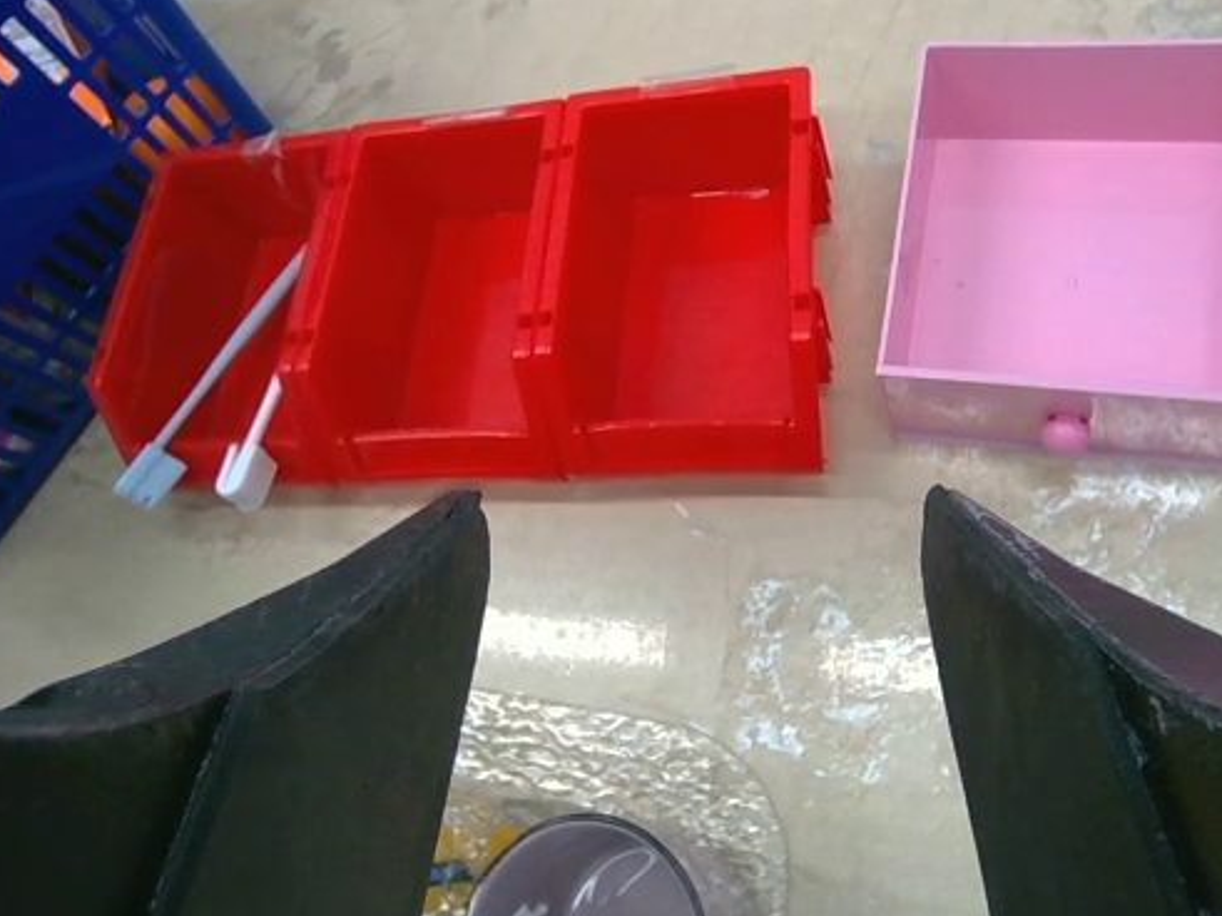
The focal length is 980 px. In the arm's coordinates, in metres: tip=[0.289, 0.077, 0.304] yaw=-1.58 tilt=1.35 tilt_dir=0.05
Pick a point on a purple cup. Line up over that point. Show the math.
Purple cup: pixel (593, 894)
Going straight down, the gripper lands at: (888, 745)
Error right in the picture: about -0.113 m
Error up in the picture: about -0.055 m
Picture right, in the arm's axes = (cos(yaw), sin(yaw)) = (cos(-1.58), sin(-1.58)) = (-0.009, -1.000)
Picture up, in the arm's axes = (-sin(yaw), cos(yaw)) = (1.000, -0.009)
Move = error right * picture right + error up * picture up = -0.113 * (-0.009, -1.000) + (-0.055) * (1.000, -0.009) = (-0.054, 0.113) m
Goal = tip + move = (0.289, 0.077) + (-0.054, 0.113) = (0.235, 0.190) m
Distance to move = sqrt((-0.054)^2 + 0.113^2) = 0.125 m
Lined up already (within 0.02 m)? 0.125 >= 0.02, so no
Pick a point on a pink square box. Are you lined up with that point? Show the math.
Pink square box: pixel (1091, 285)
Going straight down, the gripper lands at: (888, 745)
Error right in the picture: about 0.109 m
Error up in the picture: about 0.198 m
Picture right, in the arm's axes = (cos(yaw), sin(yaw)) = (cos(-1.58), sin(-1.58)) = (-0.009, -1.000)
Picture up, in the arm's axes = (-sin(yaw), cos(yaw)) = (1.000, -0.009)
Move = error right * picture right + error up * picture up = 0.109 * (-0.009, -1.000) + 0.198 * (1.000, -0.009) = (0.197, -0.111) m
Goal = tip + move = (0.289, 0.077) + (0.197, -0.111) = (0.486, -0.034) m
Distance to move = sqrt(0.197^2 + (-0.111)^2) = 0.226 m
Lined up (within 0.02 m)? 0.226 >= 0.02, so no
